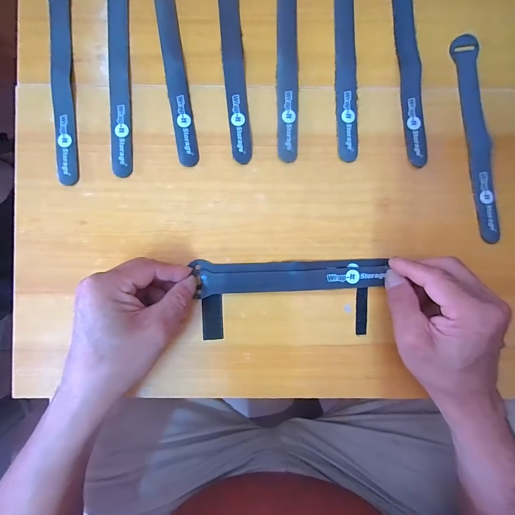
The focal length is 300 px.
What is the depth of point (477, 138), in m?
0.279
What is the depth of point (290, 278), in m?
0.277
